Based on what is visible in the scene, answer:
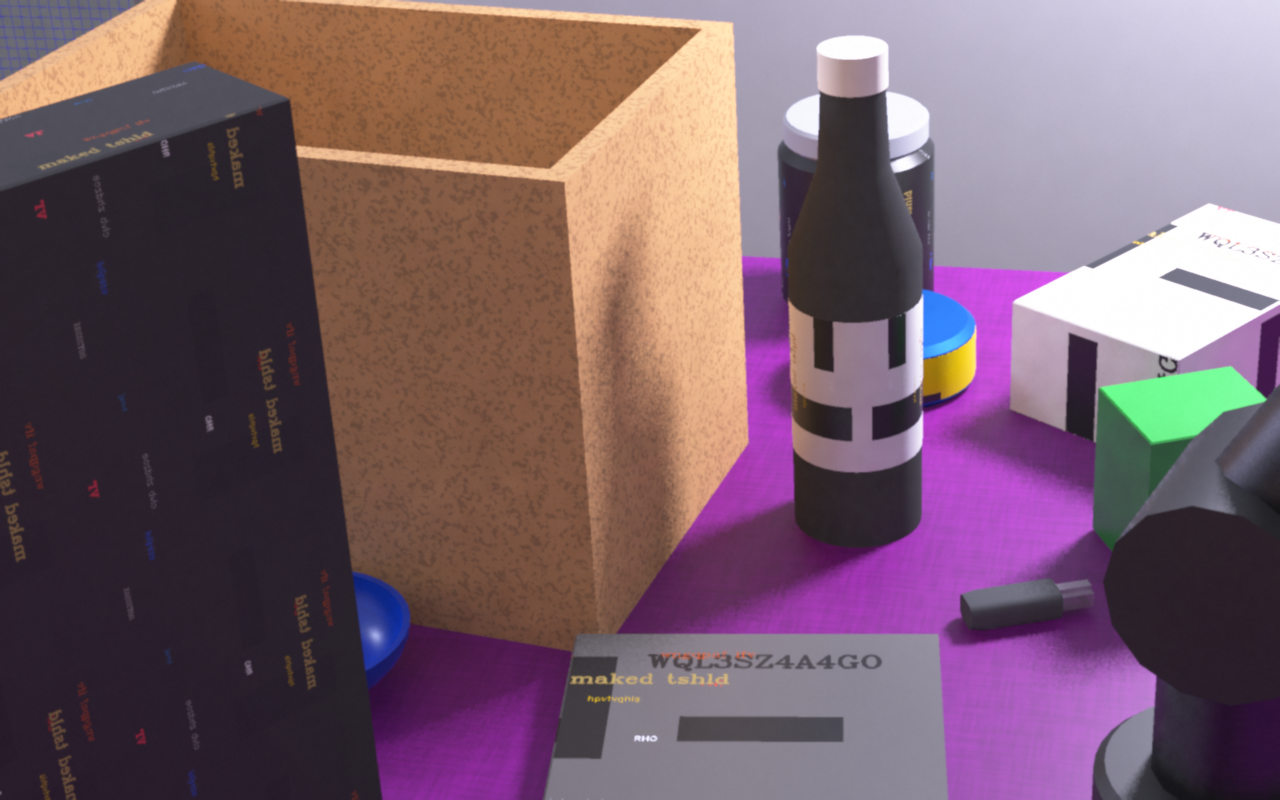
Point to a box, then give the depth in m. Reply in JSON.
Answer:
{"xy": [1151, 317], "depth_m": 1.104}

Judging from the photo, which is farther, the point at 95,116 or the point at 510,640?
the point at 510,640

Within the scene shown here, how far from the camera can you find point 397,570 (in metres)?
1.00

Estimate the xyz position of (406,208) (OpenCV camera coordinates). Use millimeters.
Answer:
(-94, -77, 910)

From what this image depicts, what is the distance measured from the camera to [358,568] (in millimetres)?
1006

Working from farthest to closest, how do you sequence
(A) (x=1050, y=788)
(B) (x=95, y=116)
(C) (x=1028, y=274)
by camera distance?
(C) (x=1028, y=274), (A) (x=1050, y=788), (B) (x=95, y=116)

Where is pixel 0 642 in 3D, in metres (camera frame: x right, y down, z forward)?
(-0.196, 0.074, 0.693)

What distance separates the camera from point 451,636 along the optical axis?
1.00m

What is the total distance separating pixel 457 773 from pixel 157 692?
7.73 inches

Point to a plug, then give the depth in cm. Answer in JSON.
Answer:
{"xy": [1023, 603], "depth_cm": 97.5}

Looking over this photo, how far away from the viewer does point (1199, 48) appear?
150.6 cm

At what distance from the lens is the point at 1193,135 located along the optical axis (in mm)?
1534

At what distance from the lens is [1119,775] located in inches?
32.56

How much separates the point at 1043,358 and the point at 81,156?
592mm

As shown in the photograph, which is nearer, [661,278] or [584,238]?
[584,238]

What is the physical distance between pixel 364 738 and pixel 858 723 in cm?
20.5

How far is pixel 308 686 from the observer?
78.3 cm

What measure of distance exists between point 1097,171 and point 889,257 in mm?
621

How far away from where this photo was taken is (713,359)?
1074mm
